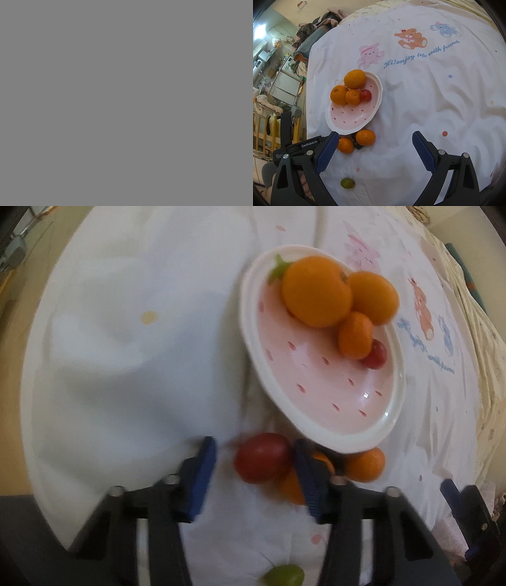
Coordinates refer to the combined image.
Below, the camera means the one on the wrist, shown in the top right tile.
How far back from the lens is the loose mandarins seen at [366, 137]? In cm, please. Relative to the camera, the loose mandarins seen at [366, 137] sits at a depth of 19.4 centimeters.
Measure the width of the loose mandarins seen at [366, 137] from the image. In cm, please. The estimated width of the loose mandarins seen at [366, 137] is 4.4 centimeters.
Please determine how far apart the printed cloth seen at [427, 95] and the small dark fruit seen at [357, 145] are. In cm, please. Going straight from the printed cloth seen at [427, 95] to the small dark fruit seen at [357, 145] covers 19.5 centimeters.
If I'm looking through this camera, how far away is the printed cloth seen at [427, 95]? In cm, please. The estimated depth of the printed cloth seen at [427, 95] from the camera is 19.1 centimeters.
